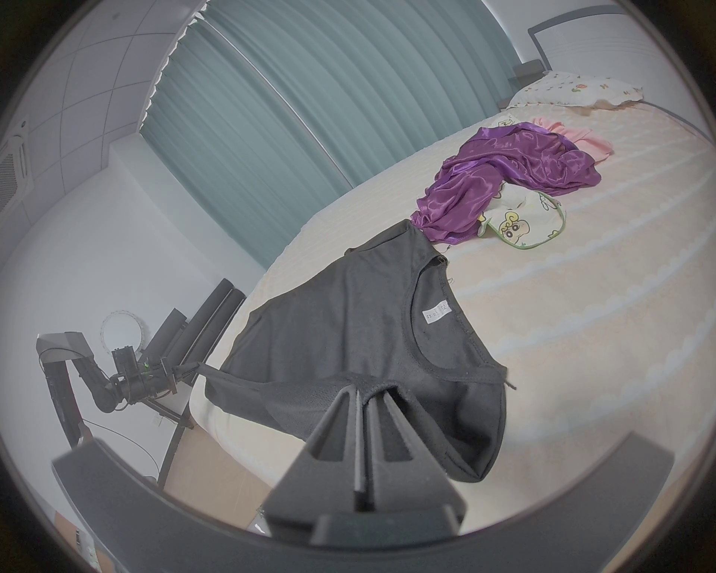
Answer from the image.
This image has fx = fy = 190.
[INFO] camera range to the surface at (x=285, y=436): 20 cm
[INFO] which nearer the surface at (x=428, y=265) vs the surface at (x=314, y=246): The surface at (x=428, y=265)
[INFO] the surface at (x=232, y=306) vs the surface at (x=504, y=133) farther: The surface at (x=232, y=306)
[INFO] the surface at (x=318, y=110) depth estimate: 113 cm
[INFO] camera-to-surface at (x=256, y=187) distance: 167 cm
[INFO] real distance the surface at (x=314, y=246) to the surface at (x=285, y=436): 64 cm
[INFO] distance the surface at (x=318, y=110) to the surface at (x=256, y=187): 96 cm
